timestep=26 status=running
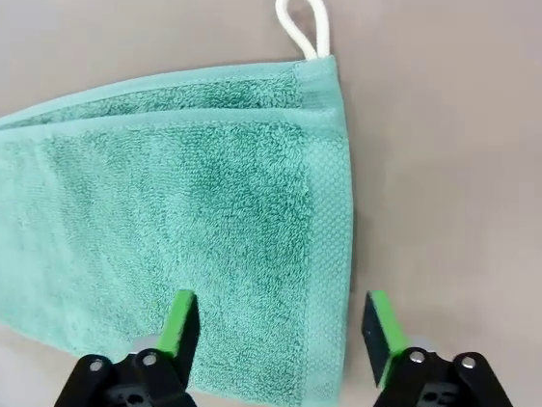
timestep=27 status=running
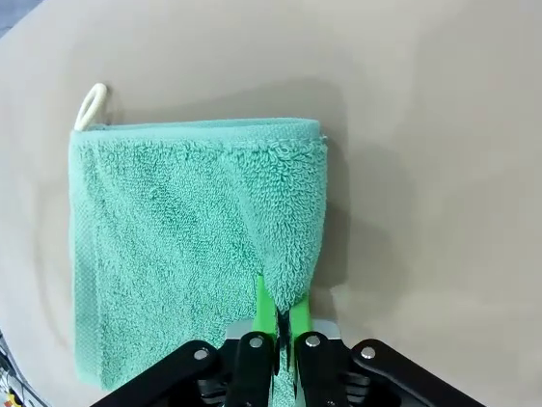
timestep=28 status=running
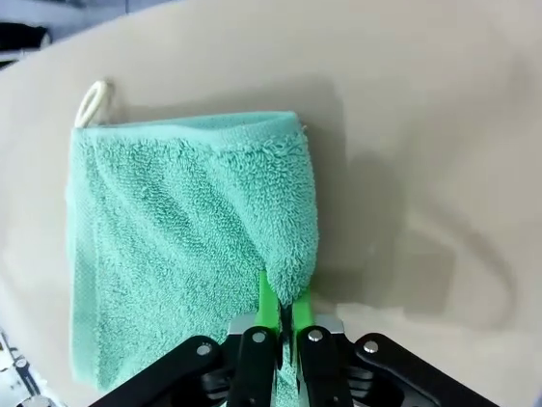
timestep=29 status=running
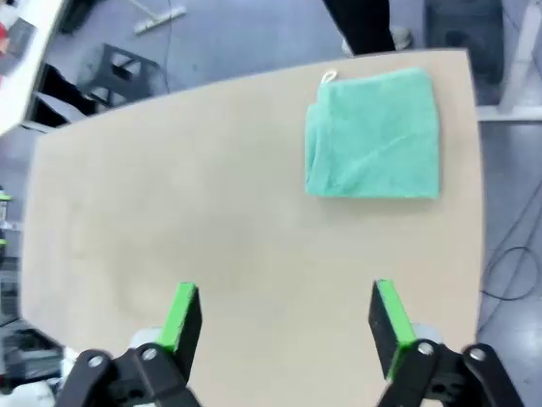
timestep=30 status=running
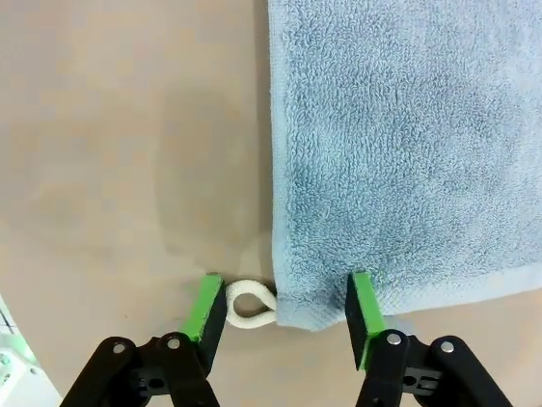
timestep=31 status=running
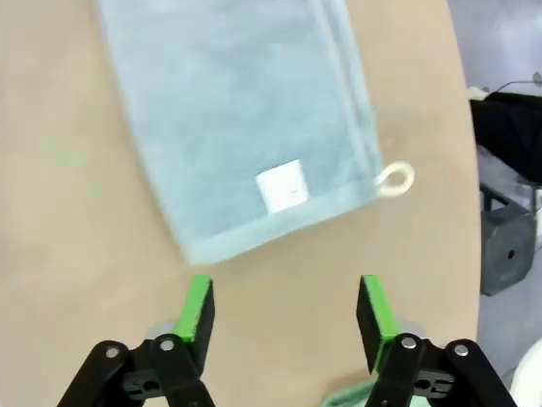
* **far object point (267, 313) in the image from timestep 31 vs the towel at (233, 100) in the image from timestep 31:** Point (267, 313) in the image from timestep 31
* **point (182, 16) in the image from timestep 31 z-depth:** 8.7 inches
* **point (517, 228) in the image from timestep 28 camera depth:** 4.2 inches
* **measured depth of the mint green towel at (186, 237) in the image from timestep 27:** 6.4 inches
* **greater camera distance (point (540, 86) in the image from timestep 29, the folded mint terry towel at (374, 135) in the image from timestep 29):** Point (540, 86) in the image from timestep 29
